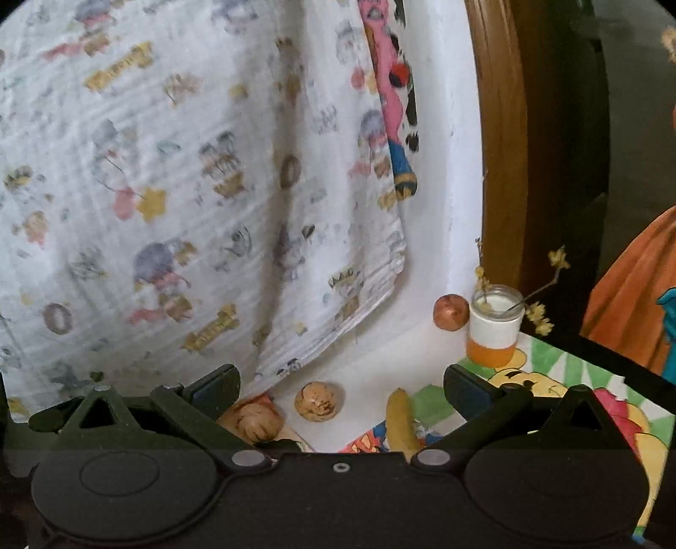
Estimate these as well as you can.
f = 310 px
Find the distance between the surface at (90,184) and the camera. Close to 202 mm.
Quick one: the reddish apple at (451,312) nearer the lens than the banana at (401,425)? no
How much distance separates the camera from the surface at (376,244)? Depth: 408 mm.
